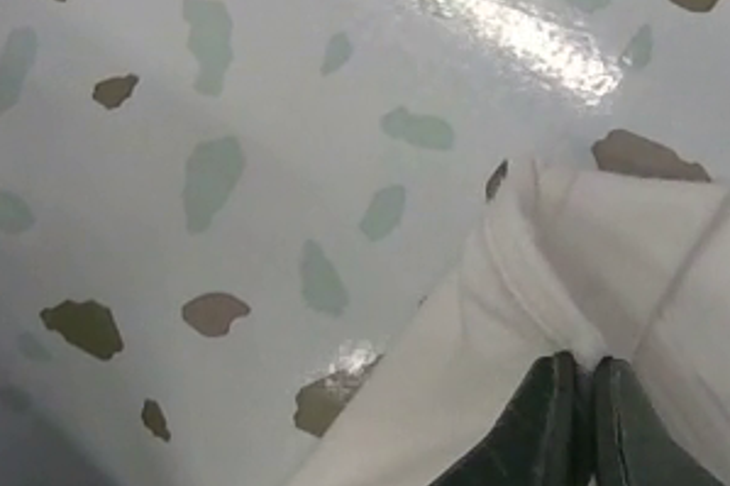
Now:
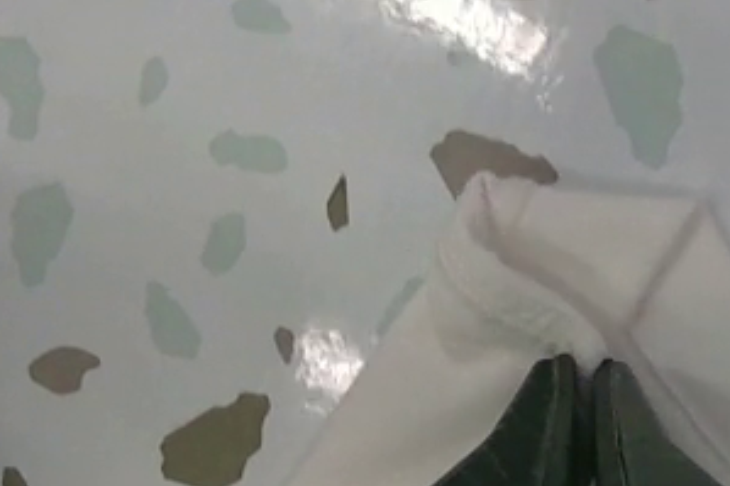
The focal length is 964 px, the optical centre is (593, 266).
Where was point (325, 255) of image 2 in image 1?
[479, 233]
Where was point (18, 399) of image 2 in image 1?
[168, 337]
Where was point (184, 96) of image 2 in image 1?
[364, 71]
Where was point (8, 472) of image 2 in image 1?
[148, 405]
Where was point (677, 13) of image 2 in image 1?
out of view
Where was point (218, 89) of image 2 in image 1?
[397, 67]
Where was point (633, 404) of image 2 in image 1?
on the gripper
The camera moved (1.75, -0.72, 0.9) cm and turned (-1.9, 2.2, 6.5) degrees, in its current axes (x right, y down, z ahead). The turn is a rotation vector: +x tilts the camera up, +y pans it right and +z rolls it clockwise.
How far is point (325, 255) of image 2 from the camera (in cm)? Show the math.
Match in image 1: (479, 233)
Lens distortion: small
With the camera's turn undone = (479, 233) rotated by (1.9, -2.2, -6.5) degrees = (436, 216)
Disparity in x = 436 - 325 = 111 px
Pixels from centre = 436 - 593 = -157 px
Depth = (focal length × move right - pixels from centre × move ahead) / disparity = (964 × 1.75 - (-157) × 0.9) / 111 = (1687 - (-141.3)) / 111 = 1828.3 / 111 = 16.5 cm
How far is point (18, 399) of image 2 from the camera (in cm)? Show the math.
Match in image 1: (168, 337)
Lens distortion: too large to triangulate
Estimated depth ≈ 17.6 cm
